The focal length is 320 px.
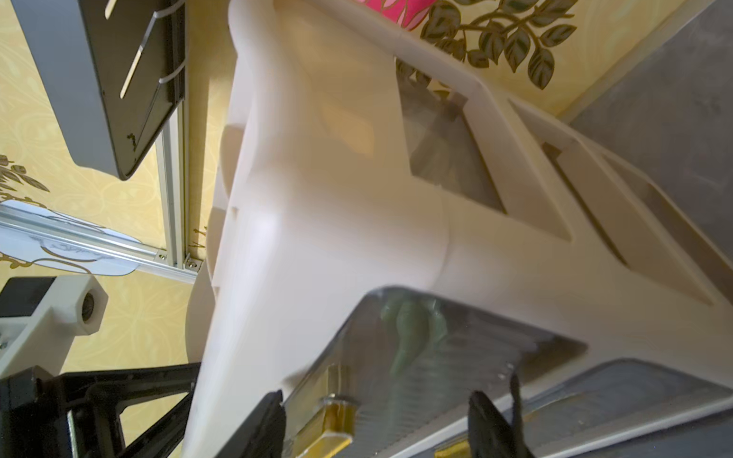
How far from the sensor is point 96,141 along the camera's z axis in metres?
0.250

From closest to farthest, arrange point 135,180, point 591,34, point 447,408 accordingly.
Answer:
point 447,408 < point 591,34 < point 135,180

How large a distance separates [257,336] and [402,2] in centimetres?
31.1

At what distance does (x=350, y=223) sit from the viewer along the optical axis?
0.211 ft

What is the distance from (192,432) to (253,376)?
0.068 m

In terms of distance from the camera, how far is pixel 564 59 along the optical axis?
0.314 m

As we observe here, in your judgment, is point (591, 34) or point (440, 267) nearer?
point (440, 267)

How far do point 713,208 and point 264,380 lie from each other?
0.897 feet

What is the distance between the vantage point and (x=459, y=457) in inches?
5.84

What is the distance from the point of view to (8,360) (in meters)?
0.161

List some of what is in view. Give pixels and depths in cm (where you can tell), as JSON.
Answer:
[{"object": "top drawer", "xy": [424, 348]}, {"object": "gold handle", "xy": [326, 432], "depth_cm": 10.6}]

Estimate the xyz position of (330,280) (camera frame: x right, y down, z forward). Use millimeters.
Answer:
(-8, 11, 72)

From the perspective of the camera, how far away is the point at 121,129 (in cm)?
25.9

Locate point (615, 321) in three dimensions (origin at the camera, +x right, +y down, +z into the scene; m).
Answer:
(0.067, 0.023, 0.086)

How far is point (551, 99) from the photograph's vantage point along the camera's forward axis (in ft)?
1.125

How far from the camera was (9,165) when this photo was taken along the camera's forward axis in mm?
525

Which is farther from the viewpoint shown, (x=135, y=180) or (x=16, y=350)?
(x=135, y=180)

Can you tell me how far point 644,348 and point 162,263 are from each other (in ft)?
2.605
